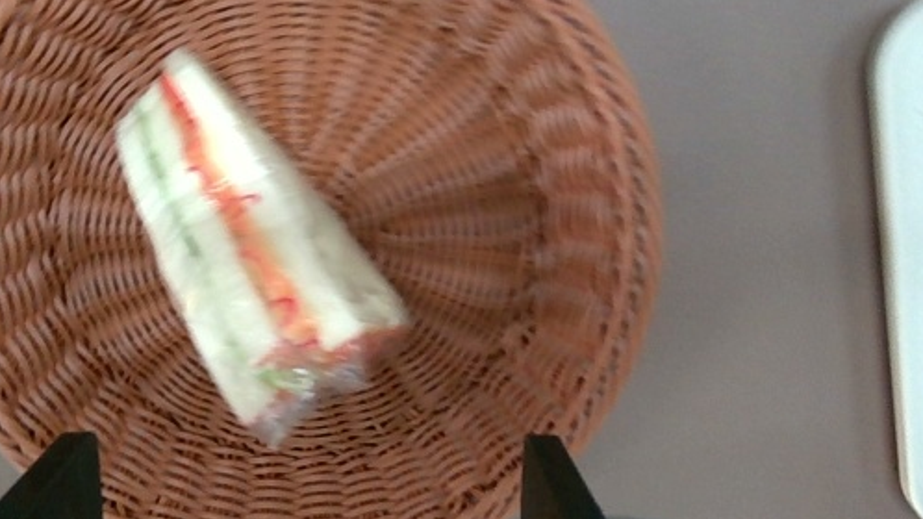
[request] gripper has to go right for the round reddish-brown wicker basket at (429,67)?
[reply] Yep.
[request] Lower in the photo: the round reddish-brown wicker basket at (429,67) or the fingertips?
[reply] The fingertips are lower in the photo.
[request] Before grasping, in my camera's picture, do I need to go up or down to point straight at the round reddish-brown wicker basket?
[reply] It's up.
